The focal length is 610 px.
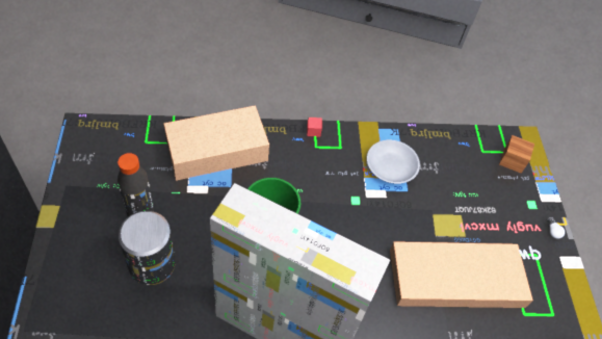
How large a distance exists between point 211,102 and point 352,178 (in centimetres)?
103.4

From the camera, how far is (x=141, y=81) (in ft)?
6.713

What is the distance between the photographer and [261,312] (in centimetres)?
82.6

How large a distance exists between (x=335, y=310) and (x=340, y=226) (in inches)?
13.42

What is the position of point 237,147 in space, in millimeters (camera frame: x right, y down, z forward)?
(-110, -39, 1048)

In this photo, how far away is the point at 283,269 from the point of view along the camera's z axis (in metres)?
0.691

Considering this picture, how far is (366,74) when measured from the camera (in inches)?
84.84

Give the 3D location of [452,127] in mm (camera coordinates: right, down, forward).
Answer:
(290, -81, 1183)

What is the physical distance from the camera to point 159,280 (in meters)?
0.940

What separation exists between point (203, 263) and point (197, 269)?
1.4 cm

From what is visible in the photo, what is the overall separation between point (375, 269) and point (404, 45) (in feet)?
5.620

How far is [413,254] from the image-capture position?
0.987 metres

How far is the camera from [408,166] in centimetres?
111.5

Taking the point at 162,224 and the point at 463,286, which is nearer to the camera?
the point at 162,224

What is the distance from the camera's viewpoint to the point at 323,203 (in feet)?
3.482
